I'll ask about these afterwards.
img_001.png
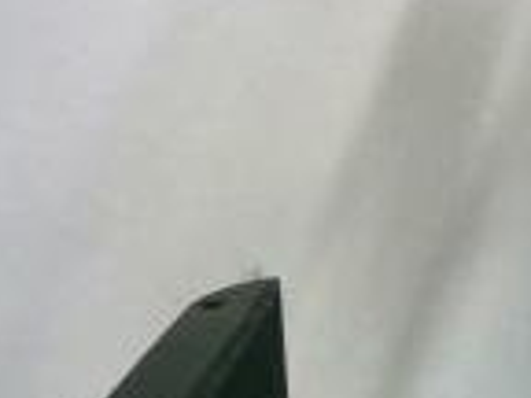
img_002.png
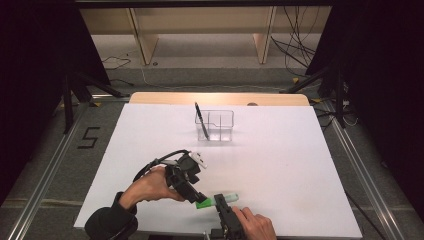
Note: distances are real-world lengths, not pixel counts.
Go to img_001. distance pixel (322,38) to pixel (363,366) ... 8 centimeters
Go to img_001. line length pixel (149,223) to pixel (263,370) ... 10 centimeters
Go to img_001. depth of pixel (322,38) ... 20 centimeters
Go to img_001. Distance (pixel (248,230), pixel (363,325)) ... 3 centimeters
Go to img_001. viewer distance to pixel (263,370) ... 10 centimeters
